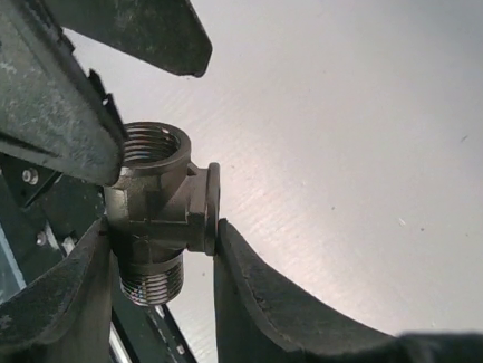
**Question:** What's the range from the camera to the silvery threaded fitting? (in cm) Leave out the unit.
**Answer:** 12.2

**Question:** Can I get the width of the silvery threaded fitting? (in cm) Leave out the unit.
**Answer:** 2.9

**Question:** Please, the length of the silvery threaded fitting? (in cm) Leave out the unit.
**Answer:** 5.1

